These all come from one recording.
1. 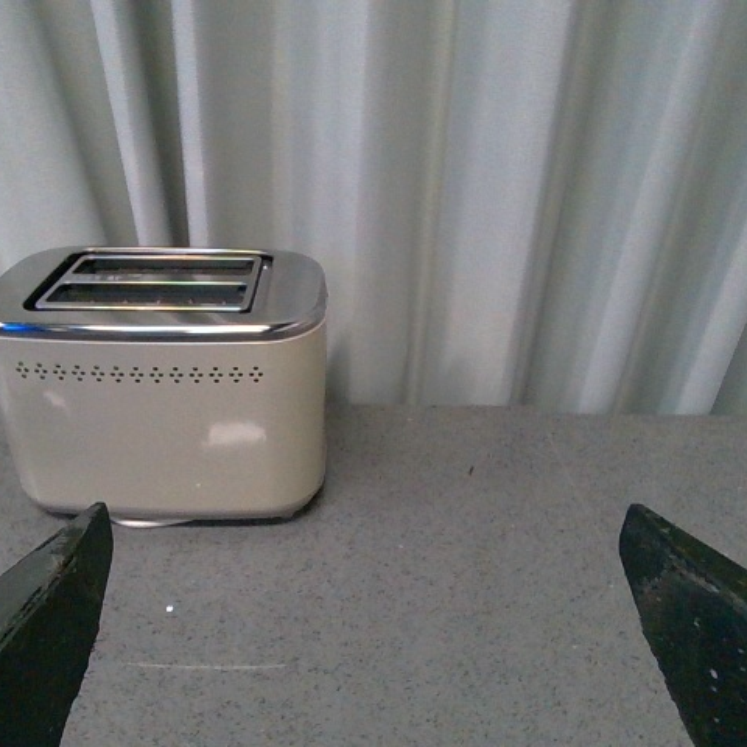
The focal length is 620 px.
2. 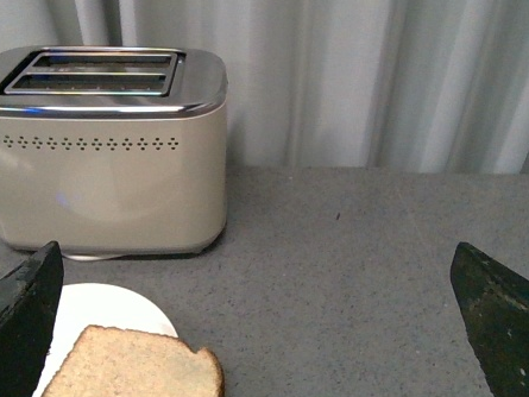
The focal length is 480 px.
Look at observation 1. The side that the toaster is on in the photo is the left.
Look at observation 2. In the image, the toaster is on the left.
